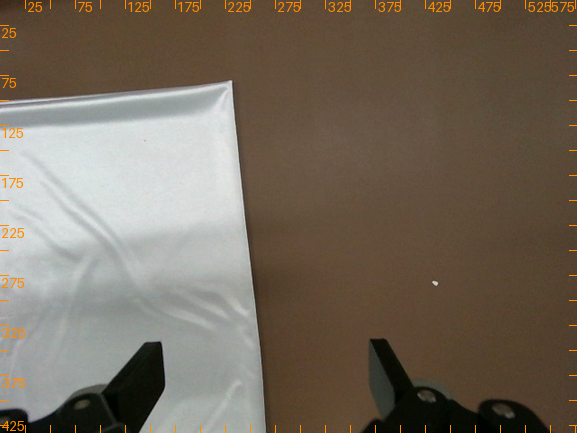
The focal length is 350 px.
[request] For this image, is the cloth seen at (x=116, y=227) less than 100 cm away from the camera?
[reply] Yes.
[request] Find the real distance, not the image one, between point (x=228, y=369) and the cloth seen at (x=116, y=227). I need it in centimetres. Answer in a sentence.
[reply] distance from point (x=228, y=369) to the cloth seen at (x=116, y=227) is roughly 30.2 cm
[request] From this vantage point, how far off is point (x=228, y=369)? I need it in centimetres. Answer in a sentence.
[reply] Measured from the camera, point (x=228, y=369) is 59.0 cm away.
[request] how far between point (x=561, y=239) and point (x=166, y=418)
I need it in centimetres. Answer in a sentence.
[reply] Measured in 3D, the distance from point (x=561, y=239) to point (x=166, y=418) is 73.3 cm.
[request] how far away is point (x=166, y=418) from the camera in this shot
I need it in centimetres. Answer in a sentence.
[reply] The picture puts point (x=166, y=418) at a depth of 59.9 cm.
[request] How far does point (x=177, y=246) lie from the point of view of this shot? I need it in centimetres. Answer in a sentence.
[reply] The depth of point (x=177, y=246) is 57.0 cm.
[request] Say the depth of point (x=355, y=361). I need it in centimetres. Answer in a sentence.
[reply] The range from the camera to point (x=355, y=361) is 59.2 cm.
